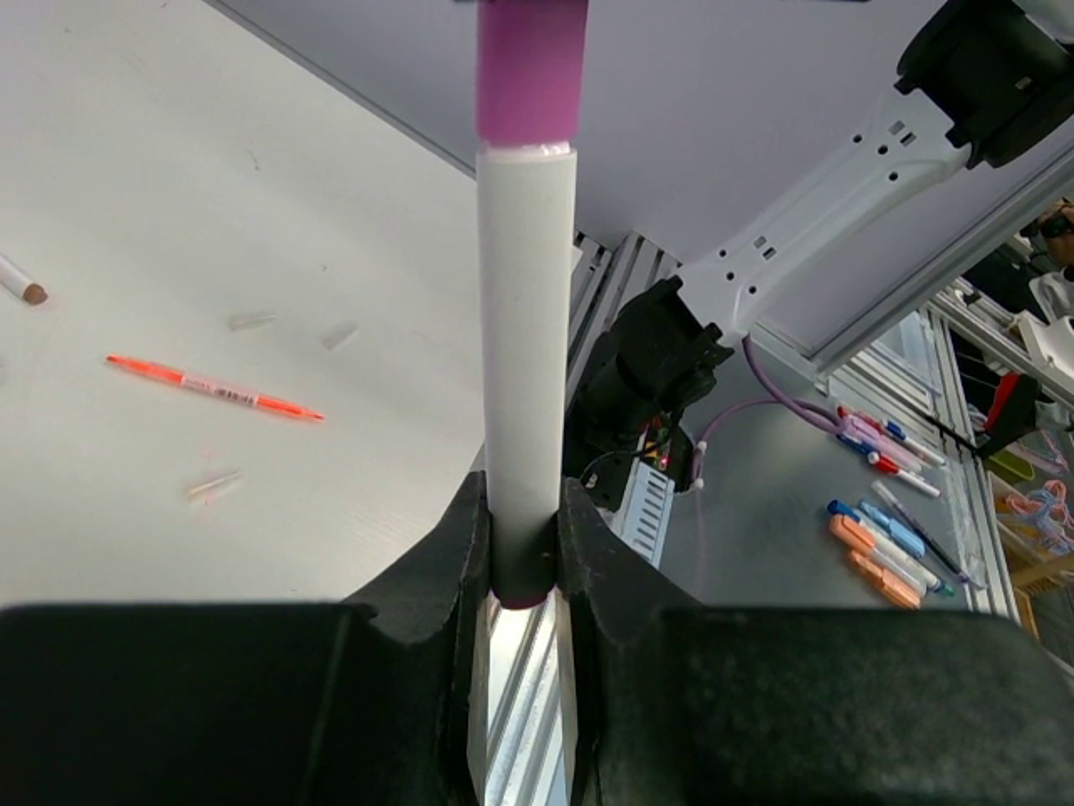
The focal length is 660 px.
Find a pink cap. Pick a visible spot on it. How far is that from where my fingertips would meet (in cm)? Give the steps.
Where the fingertips would meet: pixel (531, 494), depth: about 14.9 cm
Pink cap: pixel (531, 41), depth: about 7.2 cm
Ahead = object depth - fingertip depth = 7.2 - 14.9 = -7.7 cm
Right of the fingertips: about 0.1 cm
Down from the fingertips: about -6.0 cm
Straight-line distance = sqrt(ahead^2 + right^2 + down^2) = sqrt((-7.7)^2 + 0.1^2 + (-6.0)^2) = 9.8 cm
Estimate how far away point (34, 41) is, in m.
0.538
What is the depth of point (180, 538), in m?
0.378
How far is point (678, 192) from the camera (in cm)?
76.4
